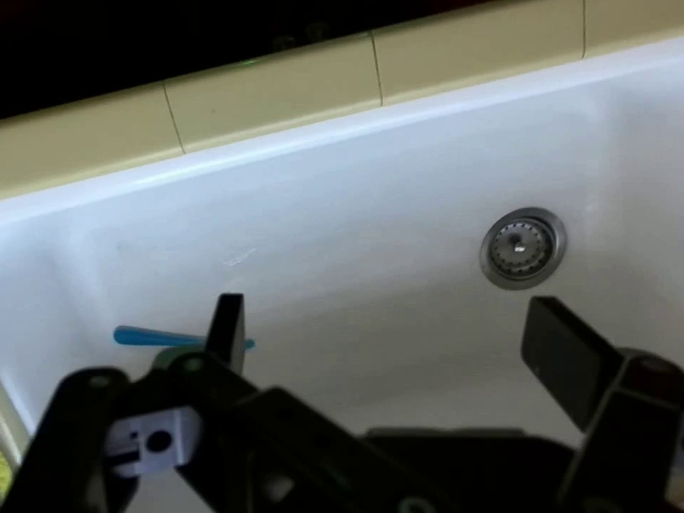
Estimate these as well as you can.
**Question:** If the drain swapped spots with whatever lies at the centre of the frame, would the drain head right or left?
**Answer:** Left.

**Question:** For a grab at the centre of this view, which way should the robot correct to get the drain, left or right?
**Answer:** Right.

